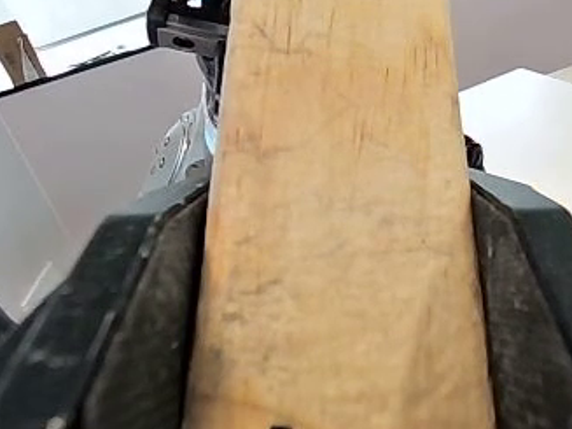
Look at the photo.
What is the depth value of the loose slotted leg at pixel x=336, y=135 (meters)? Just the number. 0.086
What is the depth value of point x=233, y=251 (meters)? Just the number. 0.079
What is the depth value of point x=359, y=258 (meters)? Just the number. 0.079
